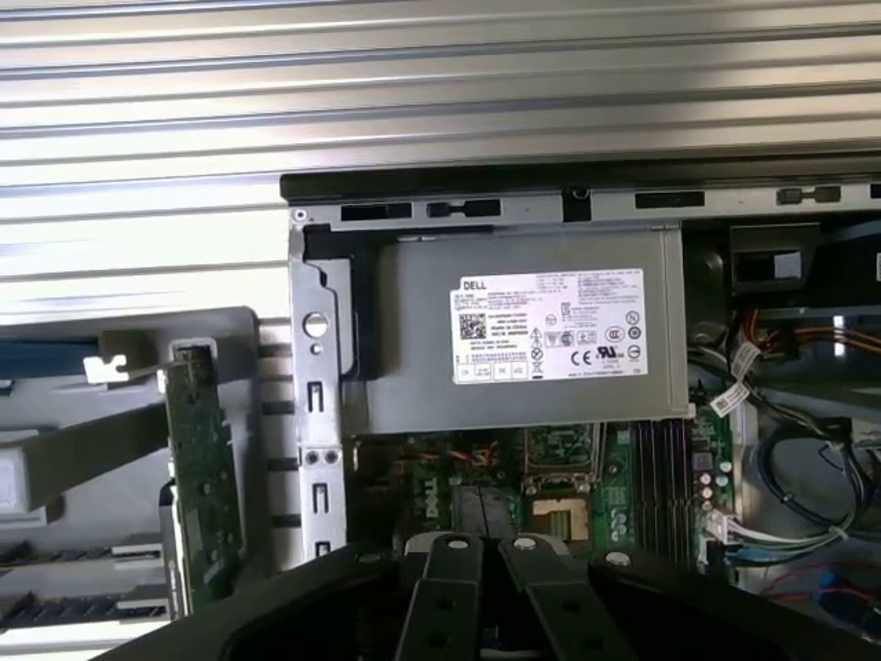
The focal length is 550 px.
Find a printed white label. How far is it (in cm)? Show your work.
Pixel: (548, 328)
Edges: (452, 331), (644, 321)
Apparent span = sqrt((644 - 452)^2 + (331 - 321)^2) = 192 px
True span ≈ 7.7 cm
Distance = focal length * true span / apparent span = 550 * 7.7 / 192 = 22.1 cm
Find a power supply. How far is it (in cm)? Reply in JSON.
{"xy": [412, 378], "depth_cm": 21.6}
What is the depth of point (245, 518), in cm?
36.7
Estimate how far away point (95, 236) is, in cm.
37.0
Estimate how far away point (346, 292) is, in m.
0.202
